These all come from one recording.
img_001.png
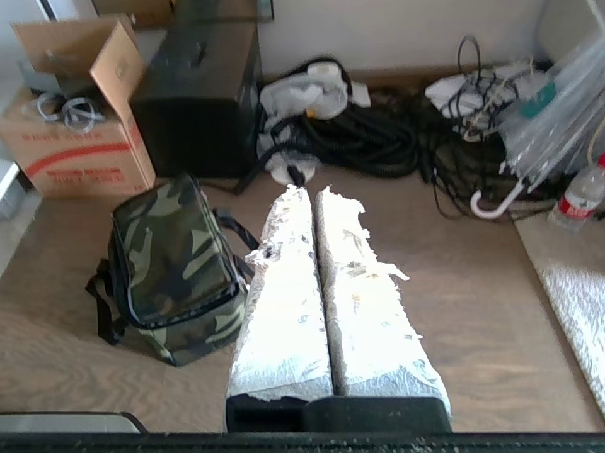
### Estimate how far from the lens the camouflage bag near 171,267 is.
70.3 cm

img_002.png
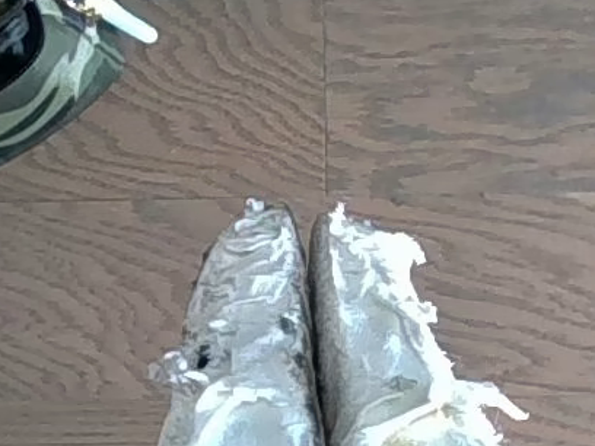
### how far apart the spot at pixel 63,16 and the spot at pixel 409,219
24.8 cm

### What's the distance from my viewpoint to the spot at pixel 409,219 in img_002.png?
59.8 cm

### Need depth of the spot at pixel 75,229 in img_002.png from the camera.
59.6 cm

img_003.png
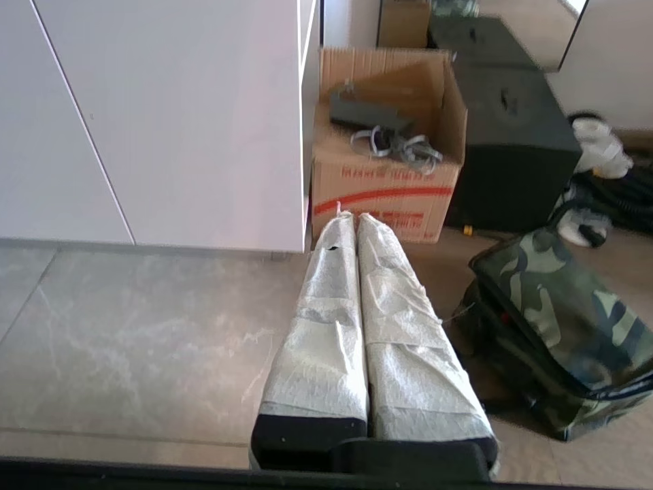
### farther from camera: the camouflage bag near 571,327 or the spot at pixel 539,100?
the spot at pixel 539,100

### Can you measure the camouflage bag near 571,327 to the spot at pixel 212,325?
65.6 cm

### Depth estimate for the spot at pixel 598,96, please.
125.2 cm

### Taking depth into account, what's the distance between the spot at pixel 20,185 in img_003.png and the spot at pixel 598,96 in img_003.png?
144.3 cm

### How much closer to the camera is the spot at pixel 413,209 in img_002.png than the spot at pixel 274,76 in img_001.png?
67.9 cm

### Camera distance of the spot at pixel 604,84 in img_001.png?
73.6 cm

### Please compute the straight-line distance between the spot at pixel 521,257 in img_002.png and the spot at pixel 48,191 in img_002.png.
30.0 cm

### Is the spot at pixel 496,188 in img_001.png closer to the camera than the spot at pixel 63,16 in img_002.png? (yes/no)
no

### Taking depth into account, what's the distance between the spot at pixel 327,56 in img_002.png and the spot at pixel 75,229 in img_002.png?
19.3 cm

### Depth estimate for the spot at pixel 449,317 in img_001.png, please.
81.3 cm

